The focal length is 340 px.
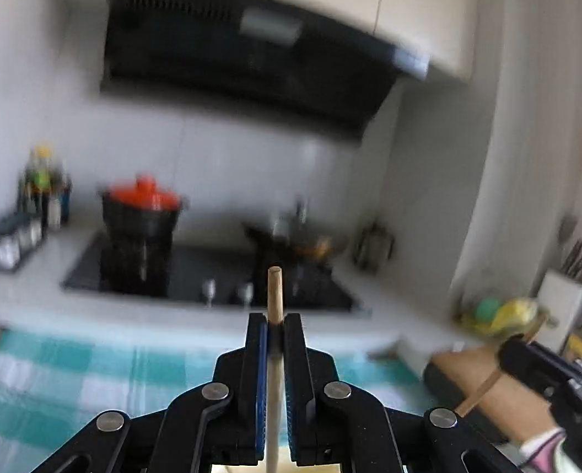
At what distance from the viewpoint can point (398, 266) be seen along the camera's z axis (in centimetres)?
116.0

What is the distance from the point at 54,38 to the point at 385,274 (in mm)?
1381

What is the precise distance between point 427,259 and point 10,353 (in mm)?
1121

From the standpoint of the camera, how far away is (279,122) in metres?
1.042

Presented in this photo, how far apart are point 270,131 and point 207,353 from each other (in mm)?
777

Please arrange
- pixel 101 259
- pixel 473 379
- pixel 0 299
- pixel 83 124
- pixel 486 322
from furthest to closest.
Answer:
pixel 83 124 > pixel 486 322 > pixel 101 259 > pixel 473 379 > pixel 0 299

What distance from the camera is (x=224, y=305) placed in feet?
2.426

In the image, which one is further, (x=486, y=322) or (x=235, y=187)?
(x=235, y=187)

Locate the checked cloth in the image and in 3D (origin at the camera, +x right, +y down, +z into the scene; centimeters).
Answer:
(54, 390), at (-36.5, 24.2, 39.6)

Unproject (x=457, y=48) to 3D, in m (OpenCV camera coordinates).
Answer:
(0.520, -0.575, 0.843)

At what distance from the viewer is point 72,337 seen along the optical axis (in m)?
0.524

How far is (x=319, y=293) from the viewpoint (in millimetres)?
927

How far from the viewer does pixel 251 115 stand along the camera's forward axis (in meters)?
1.007

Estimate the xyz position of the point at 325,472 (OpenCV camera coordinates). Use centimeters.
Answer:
(4.4, 26.7, 31.9)

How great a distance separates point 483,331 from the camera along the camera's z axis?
82.3 cm

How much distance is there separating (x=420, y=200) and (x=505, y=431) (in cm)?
80.9

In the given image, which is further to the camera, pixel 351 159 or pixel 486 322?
pixel 351 159

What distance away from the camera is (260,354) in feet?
0.292
